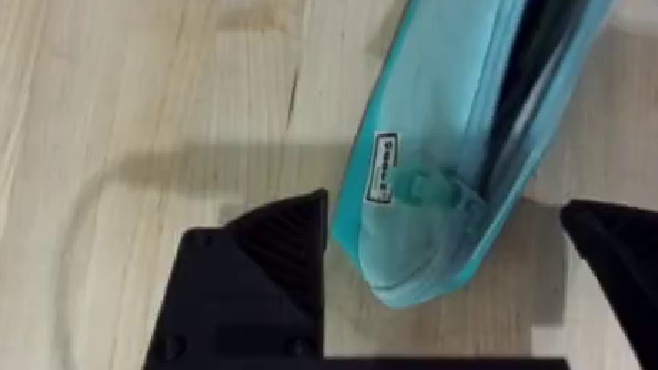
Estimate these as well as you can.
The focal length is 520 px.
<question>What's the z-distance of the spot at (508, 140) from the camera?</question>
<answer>189 mm</answer>
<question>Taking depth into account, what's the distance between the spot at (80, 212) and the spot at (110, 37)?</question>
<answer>94 mm</answer>
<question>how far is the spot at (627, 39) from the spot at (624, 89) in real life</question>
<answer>29 mm</answer>
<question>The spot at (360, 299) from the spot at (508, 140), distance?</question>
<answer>123 mm</answer>
